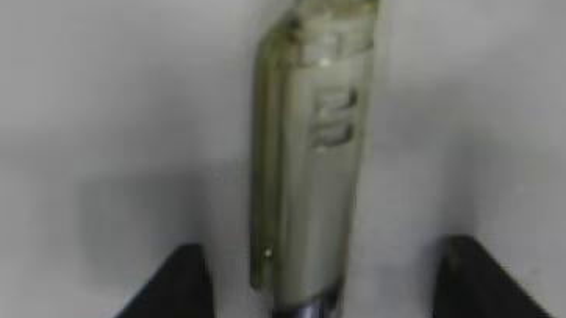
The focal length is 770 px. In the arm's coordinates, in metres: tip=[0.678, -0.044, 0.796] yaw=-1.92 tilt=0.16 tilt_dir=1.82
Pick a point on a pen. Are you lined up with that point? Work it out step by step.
Pen: pixel (311, 227)
Going straight down, the gripper lands at: (319, 264)
Offset right in the image: about -0.001 m
Offset up in the image: about 0.014 m
Image right, in the arm's axes = (cos(yaw), sin(yaw)) = (cos(-1.92), sin(-1.92)) = (-0.342, -0.940)
Image up, in the arm's axes = (-sin(yaw), cos(yaw)) = (0.940, -0.342)
Move = offset right * image right + offset up * image up = -0.001 * (-0.342, -0.940) + 0.014 * (0.940, -0.342) = (0.014, -0.004) m
New position = tip + move = (0.678, -0.044) + (0.014, -0.004) = (0.692, -0.048) m
Distance to move = sqrt(0.014^2 + (-0.004)^2) = 0.015 m
Lined up (within 0.02 m)? 0.015 < 0.02, so yes
